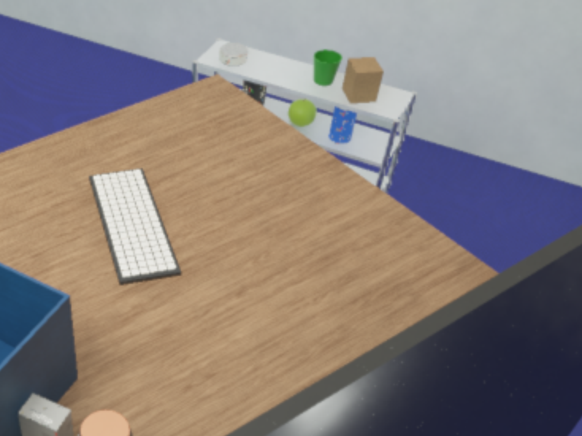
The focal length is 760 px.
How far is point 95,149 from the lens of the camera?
1.844 meters

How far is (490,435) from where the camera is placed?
125.6 centimetres

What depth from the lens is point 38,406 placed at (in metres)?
1.155

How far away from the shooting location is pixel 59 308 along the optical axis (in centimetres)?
116.1

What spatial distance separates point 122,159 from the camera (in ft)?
5.998

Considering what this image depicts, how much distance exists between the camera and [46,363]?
118.5 centimetres
